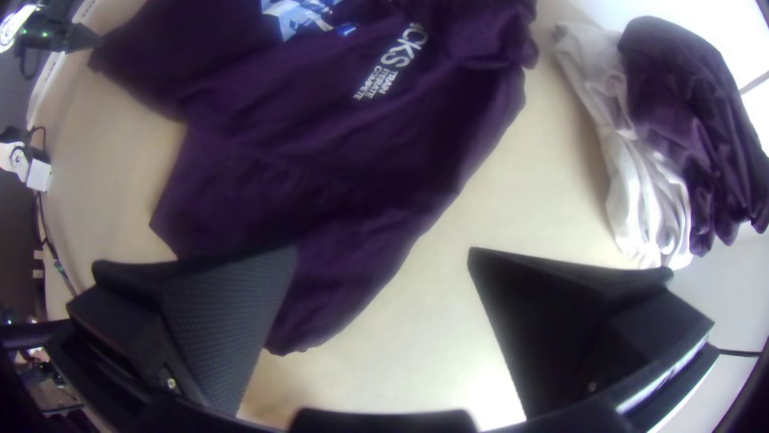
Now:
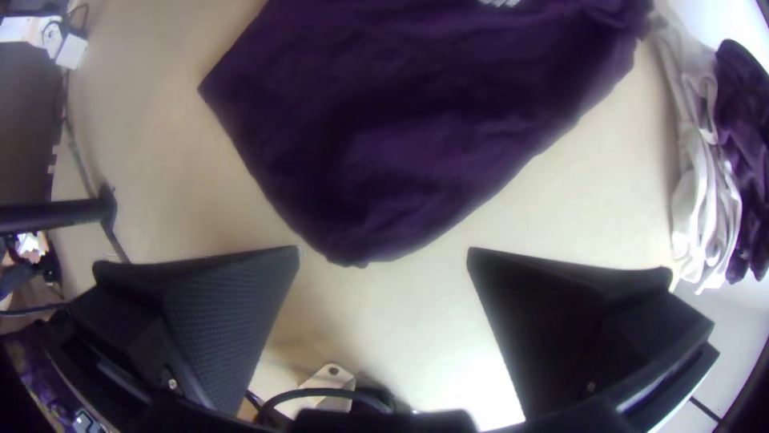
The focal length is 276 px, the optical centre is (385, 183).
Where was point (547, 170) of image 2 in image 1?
[445, 237]
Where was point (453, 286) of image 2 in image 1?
[385, 352]
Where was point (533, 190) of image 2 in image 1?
[435, 259]
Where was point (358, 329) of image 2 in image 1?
[319, 397]
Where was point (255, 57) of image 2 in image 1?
[185, 193]
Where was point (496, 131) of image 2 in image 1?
[376, 227]
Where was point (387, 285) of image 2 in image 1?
[329, 361]
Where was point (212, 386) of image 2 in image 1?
on the gripper
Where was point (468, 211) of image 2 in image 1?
[371, 295]
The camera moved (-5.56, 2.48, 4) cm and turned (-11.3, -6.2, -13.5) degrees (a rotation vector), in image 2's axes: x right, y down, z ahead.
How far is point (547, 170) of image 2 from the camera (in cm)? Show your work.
In image 1: (445, 237)
Lens distortion: too large to triangulate
Depth by eye ≈ 18.3 cm
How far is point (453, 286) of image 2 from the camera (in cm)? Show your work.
In image 1: (385, 352)
Lens distortion: too large to triangulate
Depth by eye ≈ 18.6 cm
